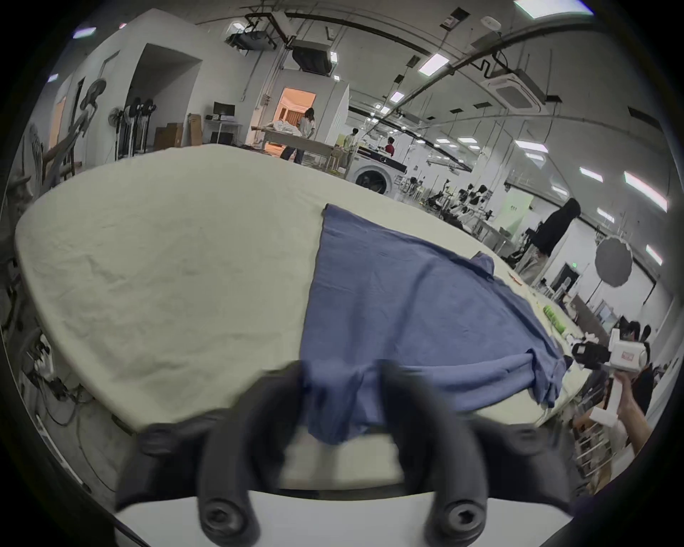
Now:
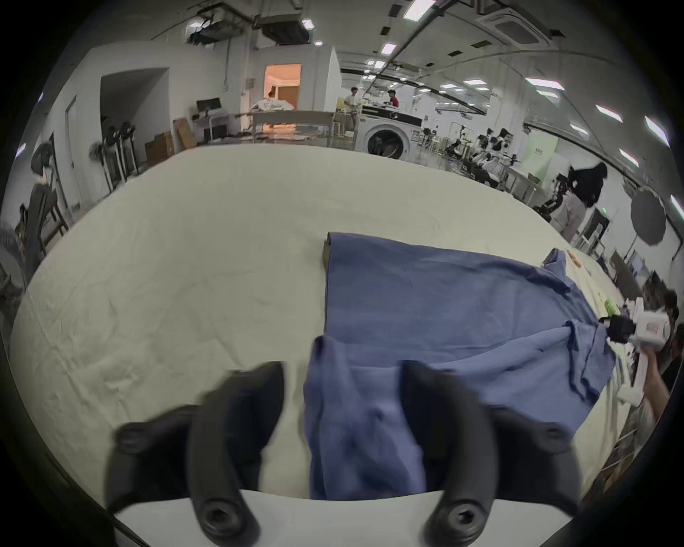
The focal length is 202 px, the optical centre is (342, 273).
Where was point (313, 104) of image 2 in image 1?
[316, 135]
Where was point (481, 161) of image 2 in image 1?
[457, 213]
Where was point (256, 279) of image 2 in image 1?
[289, 211]
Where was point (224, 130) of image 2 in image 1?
[230, 138]
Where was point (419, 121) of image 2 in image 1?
[404, 168]
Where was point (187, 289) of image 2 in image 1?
[250, 205]
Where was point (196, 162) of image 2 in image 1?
[228, 155]
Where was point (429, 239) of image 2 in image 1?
[382, 226]
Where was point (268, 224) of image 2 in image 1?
[292, 196]
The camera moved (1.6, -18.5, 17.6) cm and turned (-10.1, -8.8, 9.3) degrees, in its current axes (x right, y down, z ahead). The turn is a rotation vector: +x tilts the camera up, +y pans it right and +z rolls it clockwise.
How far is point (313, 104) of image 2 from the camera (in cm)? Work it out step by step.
Match in image 1: (316, 135)
Lens distortion: too large to triangulate
Estimated depth ≈ 468.9 cm
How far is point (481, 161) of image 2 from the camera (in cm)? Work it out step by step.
Match in image 1: (457, 213)
Lens distortion: too large to triangulate
Estimated depth ≈ 369.6 cm
